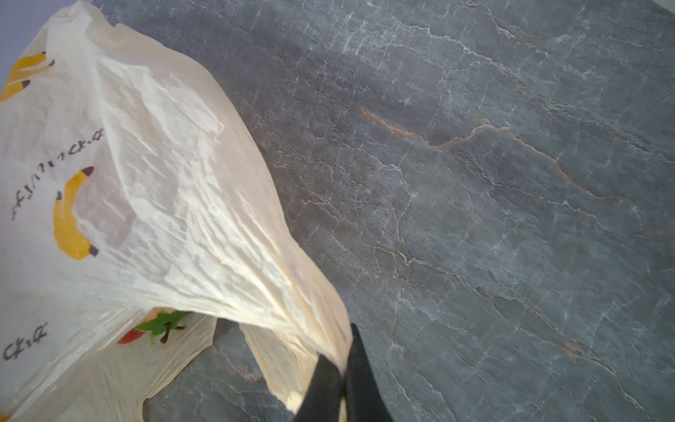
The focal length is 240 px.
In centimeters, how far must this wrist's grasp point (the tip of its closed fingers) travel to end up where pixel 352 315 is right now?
12.6

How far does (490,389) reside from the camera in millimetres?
183

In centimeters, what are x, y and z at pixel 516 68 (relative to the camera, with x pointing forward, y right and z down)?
(19.4, 14.3, -10.3)

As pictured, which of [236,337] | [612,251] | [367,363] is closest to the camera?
[367,363]

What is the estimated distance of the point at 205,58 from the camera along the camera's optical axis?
274 millimetres

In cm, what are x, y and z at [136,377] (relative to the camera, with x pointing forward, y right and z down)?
(26.7, -23.1, 18.4)

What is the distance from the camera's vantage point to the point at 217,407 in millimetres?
241

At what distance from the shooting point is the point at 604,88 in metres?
0.178

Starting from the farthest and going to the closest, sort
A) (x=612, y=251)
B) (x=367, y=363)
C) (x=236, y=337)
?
(x=236, y=337)
(x=612, y=251)
(x=367, y=363)

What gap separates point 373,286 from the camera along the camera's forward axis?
0.688 feet

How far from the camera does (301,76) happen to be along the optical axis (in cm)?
24.2

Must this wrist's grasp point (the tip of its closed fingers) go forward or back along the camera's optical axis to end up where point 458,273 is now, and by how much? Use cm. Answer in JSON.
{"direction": "forward", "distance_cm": 9.9}

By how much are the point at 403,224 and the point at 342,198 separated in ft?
0.192

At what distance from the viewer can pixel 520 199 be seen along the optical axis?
0.187 m

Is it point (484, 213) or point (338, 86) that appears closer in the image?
point (484, 213)

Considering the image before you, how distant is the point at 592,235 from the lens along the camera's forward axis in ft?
0.568

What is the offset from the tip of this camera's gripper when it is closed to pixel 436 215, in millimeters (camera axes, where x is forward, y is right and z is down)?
(107, 82, -41)

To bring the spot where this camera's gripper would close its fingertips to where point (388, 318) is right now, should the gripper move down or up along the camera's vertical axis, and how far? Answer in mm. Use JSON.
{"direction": "down", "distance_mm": 43}

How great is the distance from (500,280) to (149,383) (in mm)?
371

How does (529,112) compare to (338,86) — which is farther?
(338,86)

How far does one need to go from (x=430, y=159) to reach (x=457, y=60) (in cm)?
8.4

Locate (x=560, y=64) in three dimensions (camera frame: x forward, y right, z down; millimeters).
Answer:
(186, 173, -102)

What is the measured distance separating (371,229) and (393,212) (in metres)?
0.024

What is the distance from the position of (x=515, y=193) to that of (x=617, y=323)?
0.105m

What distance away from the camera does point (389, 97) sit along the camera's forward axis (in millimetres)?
218

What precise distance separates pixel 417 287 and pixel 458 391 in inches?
3.13
